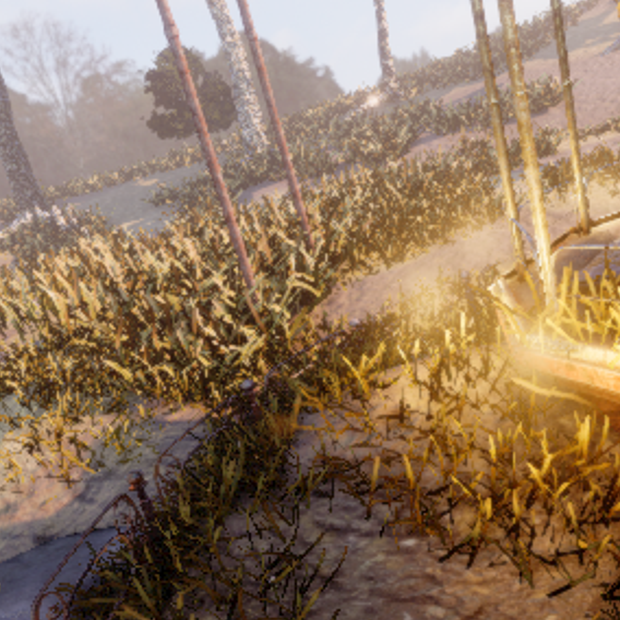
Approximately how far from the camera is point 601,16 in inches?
1702

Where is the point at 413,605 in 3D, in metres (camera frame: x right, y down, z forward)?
(0.63, 1.81, 4.00)

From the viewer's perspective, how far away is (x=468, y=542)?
172 inches

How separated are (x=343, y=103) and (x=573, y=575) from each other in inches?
1767

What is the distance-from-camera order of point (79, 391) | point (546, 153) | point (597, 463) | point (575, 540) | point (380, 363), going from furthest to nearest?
point (546, 153)
point (79, 391)
point (380, 363)
point (597, 463)
point (575, 540)

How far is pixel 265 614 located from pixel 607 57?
35151 mm

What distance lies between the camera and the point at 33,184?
42042 millimetres

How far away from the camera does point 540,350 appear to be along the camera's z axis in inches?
189

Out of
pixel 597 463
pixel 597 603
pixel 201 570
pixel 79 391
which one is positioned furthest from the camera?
pixel 79 391

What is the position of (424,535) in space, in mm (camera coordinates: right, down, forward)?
(797, 1575, 4597)

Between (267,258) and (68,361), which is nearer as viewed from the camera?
(68,361)

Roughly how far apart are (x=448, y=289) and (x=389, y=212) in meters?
4.38

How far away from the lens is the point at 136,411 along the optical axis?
9.98 meters

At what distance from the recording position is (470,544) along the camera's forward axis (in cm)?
433

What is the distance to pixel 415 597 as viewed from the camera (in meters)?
4.07

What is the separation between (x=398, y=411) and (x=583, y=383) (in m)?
1.70

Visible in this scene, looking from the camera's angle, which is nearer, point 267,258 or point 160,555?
point 160,555

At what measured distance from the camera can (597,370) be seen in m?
4.21

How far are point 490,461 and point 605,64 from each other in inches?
1270

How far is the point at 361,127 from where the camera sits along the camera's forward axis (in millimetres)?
38017

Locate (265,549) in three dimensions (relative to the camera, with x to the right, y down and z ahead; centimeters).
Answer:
(-31, 174, 486)

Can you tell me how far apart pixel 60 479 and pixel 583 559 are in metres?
7.16

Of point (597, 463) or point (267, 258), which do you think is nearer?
point (597, 463)
